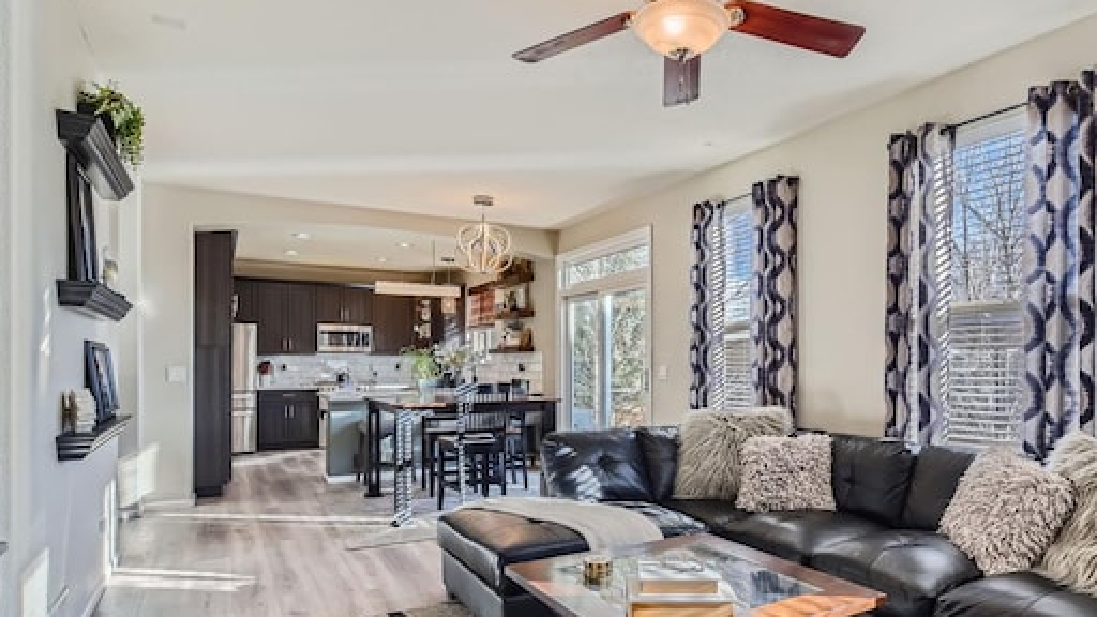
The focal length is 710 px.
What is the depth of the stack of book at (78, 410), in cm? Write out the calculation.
Edge pixels: (80, 387), (80, 433)
True span ≈ 19.3 cm
Apparent span = 433 - 387 = 46 px
Depth = focal length · true span / apparent span = 710 · 19.3 / 46 = 297.9 cm
